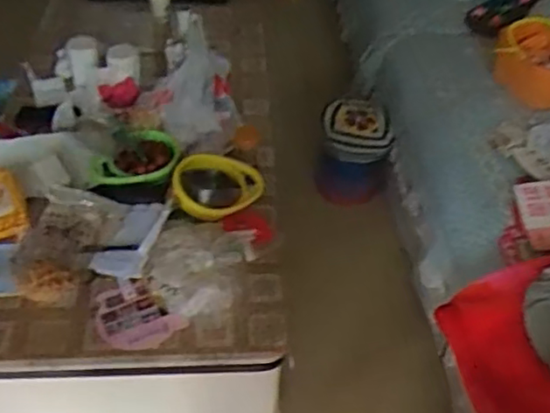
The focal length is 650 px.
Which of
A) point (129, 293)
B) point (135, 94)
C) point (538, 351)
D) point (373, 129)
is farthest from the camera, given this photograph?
point (373, 129)

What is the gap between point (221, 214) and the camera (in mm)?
1401

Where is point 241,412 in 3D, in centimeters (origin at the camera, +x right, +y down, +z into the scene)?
(-7.1, 44.0, 139.0)

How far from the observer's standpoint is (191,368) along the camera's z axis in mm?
1228

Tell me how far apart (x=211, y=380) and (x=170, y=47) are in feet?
3.159

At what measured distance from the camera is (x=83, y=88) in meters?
1.810

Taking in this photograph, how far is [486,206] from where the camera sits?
1585mm

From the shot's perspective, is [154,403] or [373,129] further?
[373,129]

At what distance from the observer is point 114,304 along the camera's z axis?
1302 millimetres

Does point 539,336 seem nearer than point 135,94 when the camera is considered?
Yes

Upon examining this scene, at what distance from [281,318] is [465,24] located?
1.334 meters

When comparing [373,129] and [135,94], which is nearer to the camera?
[135,94]

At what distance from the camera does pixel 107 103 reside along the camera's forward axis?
1.778m

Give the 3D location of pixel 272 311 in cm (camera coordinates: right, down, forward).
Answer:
(-0.5, 21.3, 132.2)

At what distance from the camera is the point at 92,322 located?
1.251 m

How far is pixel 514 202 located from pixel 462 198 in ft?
0.505

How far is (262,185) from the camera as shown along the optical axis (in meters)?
1.486

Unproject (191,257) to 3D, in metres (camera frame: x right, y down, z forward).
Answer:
(-0.165, 0.101, 1.287)

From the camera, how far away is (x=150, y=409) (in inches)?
53.58

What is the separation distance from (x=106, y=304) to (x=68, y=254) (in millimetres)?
146

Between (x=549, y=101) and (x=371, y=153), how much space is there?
540 mm

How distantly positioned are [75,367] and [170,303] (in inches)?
8.18

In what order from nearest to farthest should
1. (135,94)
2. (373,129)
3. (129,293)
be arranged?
(129,293), (135,94), (373,129)
